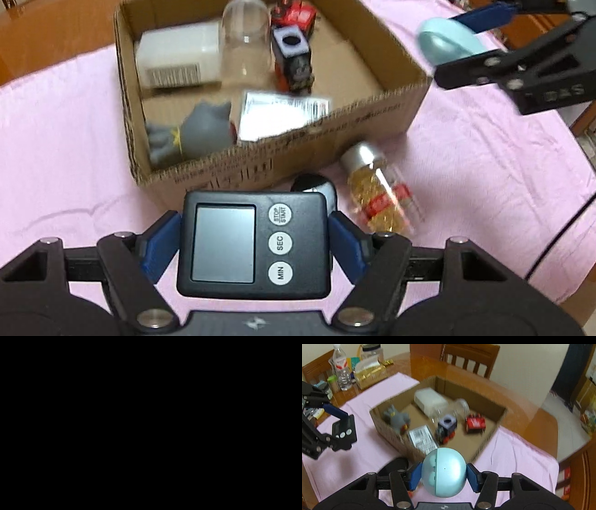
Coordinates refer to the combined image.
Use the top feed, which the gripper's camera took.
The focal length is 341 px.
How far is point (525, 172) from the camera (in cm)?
29.0
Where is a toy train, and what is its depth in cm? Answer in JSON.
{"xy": [291, 60], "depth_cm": 30.2}
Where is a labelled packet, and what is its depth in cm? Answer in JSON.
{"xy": [283, 113], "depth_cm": 31.1}
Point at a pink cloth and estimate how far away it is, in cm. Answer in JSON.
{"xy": [54, 150], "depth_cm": 32.3}
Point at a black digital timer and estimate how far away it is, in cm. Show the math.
Position in the image: (251, 244)
Edges: (180, 245), (328, 246)
Apparent size = √((328 - 180)² + (246 - 245)²) = 148 px
True size ≈ 6.2 cm
Depth = focal length × true size / apparent size = 341 × 6.2 / 148 = 14.3 cm
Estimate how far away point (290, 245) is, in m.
0.135
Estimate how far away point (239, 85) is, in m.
0.343
